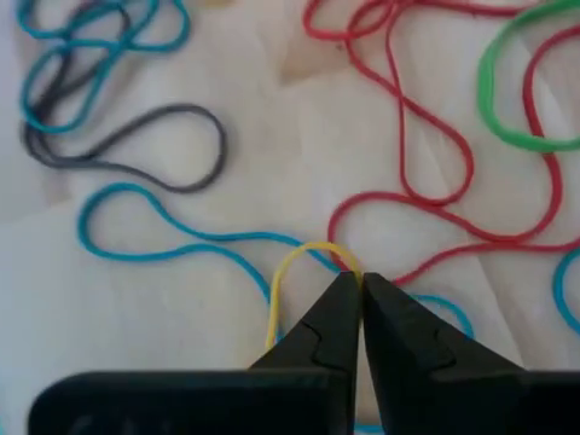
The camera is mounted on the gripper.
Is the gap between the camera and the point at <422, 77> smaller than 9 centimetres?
no
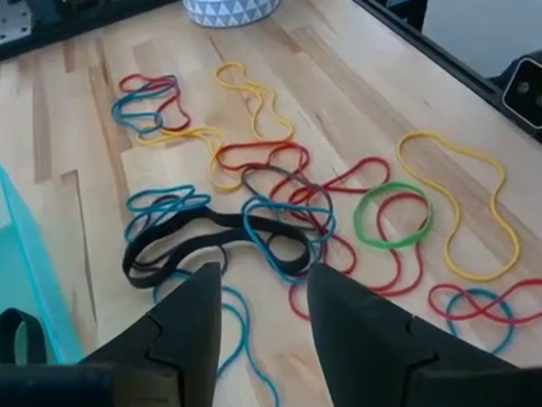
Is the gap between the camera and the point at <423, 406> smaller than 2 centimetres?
no
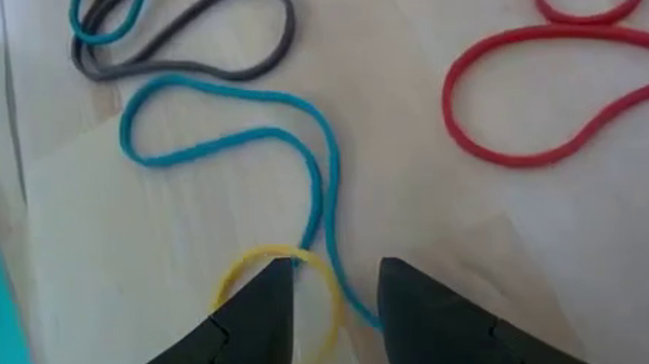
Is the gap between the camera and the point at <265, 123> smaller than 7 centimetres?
no
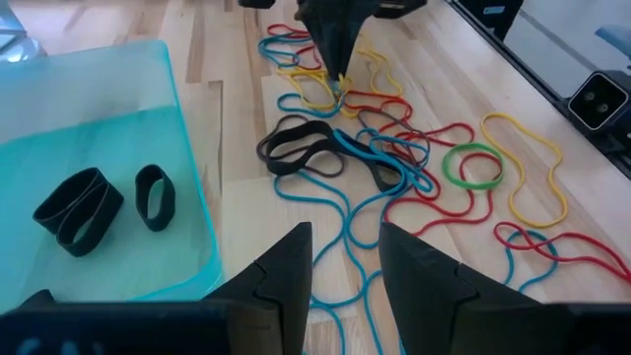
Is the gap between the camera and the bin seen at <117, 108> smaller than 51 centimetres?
yes
